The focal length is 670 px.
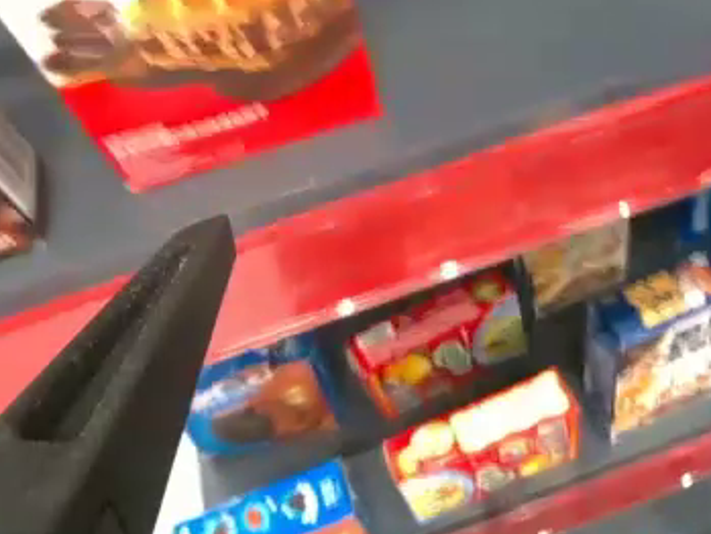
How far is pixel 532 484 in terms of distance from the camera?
0.510m

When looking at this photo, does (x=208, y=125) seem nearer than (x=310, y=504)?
Yes

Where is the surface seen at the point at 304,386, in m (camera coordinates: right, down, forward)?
(-0.041, 0.100, 0.567)

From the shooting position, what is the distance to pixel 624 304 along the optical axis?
0.433 metres

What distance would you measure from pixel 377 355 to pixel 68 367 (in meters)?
0.460

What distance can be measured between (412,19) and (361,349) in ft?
1.072

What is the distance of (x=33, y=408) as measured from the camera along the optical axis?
3.36 inches

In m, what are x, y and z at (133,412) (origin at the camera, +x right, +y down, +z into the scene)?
(-0.028, 0.019, 0.089)

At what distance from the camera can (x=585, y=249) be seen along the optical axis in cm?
56.4

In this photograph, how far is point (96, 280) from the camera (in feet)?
0.759

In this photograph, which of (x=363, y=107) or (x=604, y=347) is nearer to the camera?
(x=363, y=107)

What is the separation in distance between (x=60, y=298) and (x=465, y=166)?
0.463 ft

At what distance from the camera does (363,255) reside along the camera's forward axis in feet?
0.741

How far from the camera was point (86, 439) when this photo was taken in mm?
81

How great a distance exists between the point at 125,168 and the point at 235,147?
0.114 ft

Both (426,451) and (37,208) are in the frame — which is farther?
(426,451)

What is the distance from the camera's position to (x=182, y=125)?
21.7 centimetres
